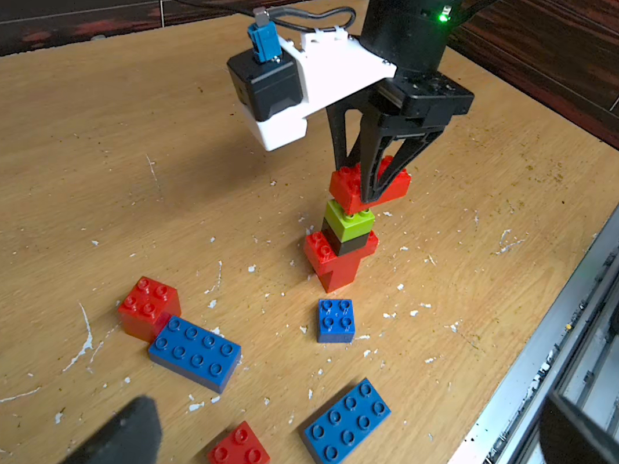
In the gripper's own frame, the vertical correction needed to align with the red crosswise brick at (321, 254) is 11.2 centimeters down.
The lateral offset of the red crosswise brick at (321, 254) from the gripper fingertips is 1.5 centimeters left.
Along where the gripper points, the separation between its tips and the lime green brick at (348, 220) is 21.3 centimeters.
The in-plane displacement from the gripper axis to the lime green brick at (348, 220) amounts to 0.8 centimeters right and 7.6 centimeters down.
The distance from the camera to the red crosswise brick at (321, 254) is 34.1 centimeters.
